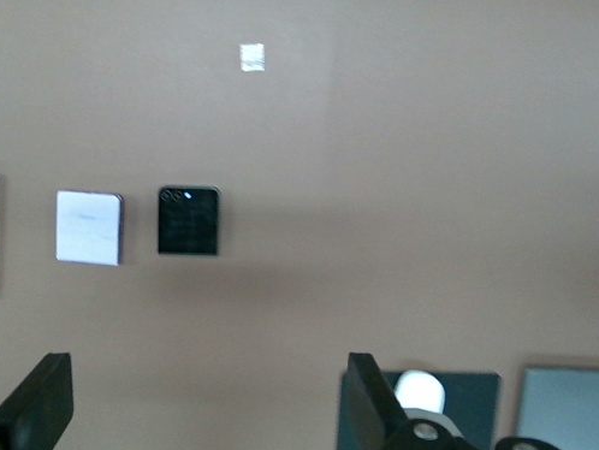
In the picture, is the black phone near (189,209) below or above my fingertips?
Above.
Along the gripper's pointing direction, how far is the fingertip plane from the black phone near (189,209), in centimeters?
39.1 centimetres.
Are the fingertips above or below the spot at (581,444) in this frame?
Above.
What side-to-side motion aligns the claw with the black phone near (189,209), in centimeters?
Left by 5.0 centimetres.
